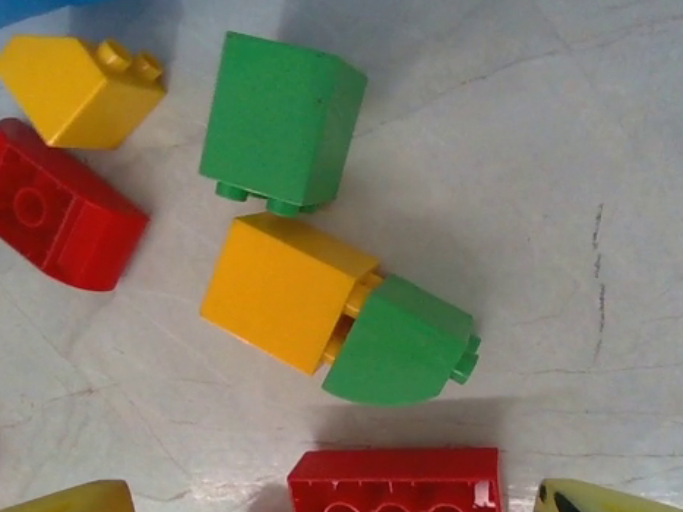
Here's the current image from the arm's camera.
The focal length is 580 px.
If the picture were rotated 270 degrees clockwise, would the yellow brick at (288, 293) appear above or below the rounded green brick at (397, 343)?
a) above b) below
b
Which is nearer the right edge of the frame, the yellow brick at (288, 293) or the rounded green brick at (397, 343)?
a) the yellow brick b) the rounded green brick
b
